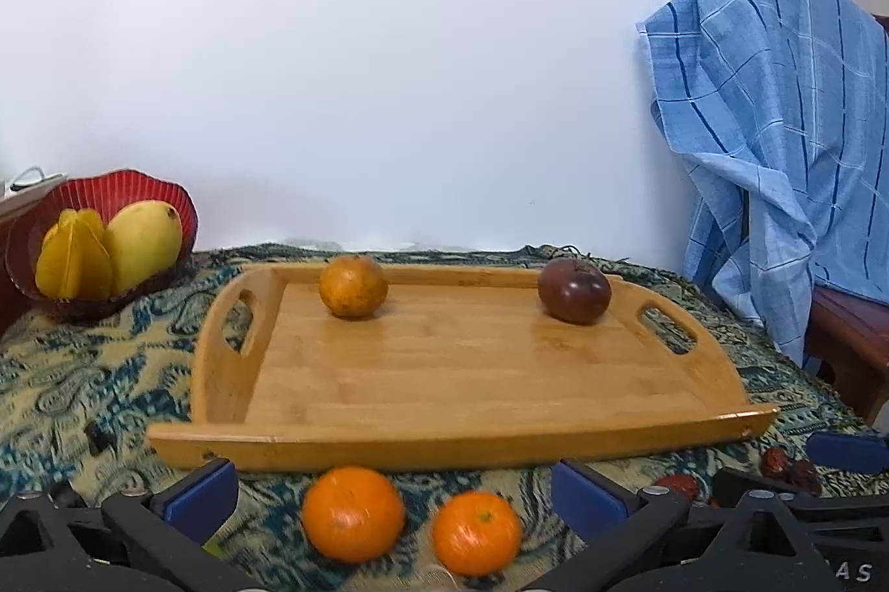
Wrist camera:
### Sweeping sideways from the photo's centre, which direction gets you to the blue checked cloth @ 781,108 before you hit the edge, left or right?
right

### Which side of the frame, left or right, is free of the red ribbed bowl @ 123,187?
right

